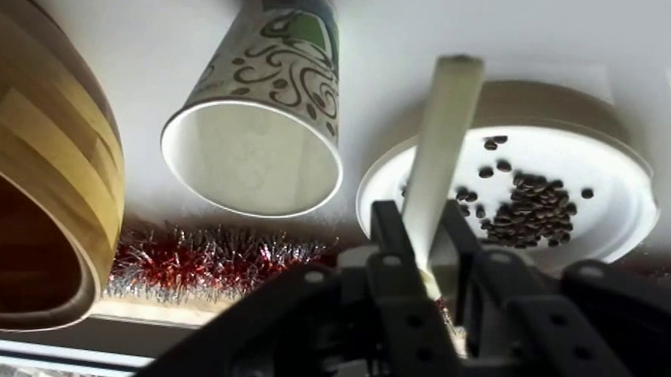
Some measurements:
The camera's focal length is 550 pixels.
> Compared to the cup, is the white plate at (589, 162) more to the left or to the right in this photo?
right
> Hey, can you tell me if the cup is wider than 20 cm?
No
